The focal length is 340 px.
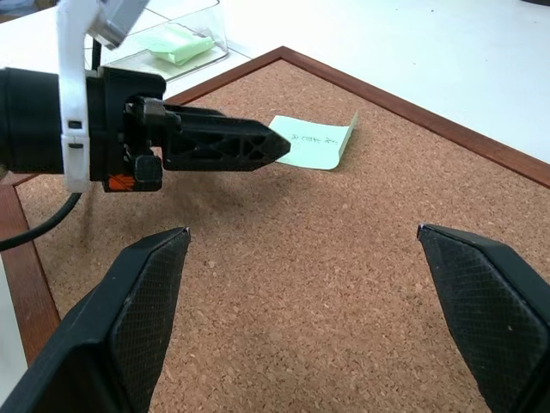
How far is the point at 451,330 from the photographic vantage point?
0.083m

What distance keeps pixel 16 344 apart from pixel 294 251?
0.516ft

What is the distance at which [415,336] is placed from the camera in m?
0.150

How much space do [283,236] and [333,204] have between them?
0.126ft

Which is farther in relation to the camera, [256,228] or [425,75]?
[425,75]

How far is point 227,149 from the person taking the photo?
0.582ft

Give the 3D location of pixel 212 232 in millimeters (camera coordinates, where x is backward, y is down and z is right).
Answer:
(-201, 16, -36)

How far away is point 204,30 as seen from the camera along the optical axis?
15.16 inches

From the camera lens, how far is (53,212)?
0.228 m

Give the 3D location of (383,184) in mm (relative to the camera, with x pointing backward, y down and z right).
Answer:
(-213, -14, 71)

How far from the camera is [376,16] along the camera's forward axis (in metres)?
0.414

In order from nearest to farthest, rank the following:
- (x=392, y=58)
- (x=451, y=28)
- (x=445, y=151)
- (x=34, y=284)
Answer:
1. (x=34, y=284)
2. (x=445, y=151)
3. (x=392, y=58)
4. (x=451, y=28)

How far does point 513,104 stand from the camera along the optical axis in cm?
26.9

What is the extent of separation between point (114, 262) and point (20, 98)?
0.119m

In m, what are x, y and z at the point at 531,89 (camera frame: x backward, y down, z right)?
(-0.281, -0.100, 0.220)

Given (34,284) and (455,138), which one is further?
(455,138)

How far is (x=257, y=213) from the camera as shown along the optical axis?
0.680ft

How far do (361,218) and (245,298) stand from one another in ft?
0.268

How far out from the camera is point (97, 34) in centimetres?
15.0

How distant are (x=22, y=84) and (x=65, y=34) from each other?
3.0 cm

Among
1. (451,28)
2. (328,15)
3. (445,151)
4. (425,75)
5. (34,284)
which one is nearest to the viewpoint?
(34,284)

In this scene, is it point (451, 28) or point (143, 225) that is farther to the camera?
point (451, 28)

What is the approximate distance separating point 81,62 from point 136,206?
10.2 cm
